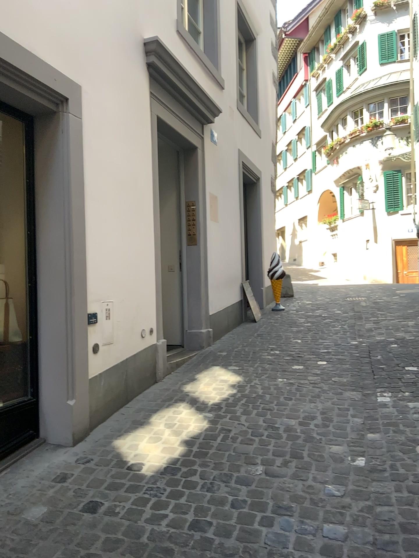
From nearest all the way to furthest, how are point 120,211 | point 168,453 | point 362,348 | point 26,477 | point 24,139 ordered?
point 26,477, point 168,453, point 24,139, point 120,211, point 362,348

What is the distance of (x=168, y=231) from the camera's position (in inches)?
194

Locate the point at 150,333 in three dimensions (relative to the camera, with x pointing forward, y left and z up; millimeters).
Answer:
(4078, 523, -491)

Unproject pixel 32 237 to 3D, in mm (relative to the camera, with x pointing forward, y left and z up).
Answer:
(3045, 1160, 260)

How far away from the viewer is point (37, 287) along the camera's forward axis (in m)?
2.95

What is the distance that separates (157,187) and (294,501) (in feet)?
9.86

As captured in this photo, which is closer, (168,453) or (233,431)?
(168,453)

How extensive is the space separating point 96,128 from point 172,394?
205 centimetres

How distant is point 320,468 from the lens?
2.44m

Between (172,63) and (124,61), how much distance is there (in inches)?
35.7

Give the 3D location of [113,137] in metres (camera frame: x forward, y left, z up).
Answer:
(3.48, 0.72, 1.05)

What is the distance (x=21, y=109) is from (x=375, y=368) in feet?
11.3

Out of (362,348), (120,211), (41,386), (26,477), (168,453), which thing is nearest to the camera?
(26,477)

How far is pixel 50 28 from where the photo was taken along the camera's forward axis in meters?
2.80

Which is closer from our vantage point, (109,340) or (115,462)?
(115,462)

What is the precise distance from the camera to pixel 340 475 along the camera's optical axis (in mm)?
2375

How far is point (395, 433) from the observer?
9.20ft

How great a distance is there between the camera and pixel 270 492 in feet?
7.34

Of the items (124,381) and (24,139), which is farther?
(124,381)

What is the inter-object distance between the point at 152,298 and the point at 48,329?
1.35 m

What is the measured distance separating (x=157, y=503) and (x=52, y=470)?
2.30ft

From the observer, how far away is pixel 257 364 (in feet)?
14.6

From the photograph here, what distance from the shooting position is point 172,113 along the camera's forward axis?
4660 mm
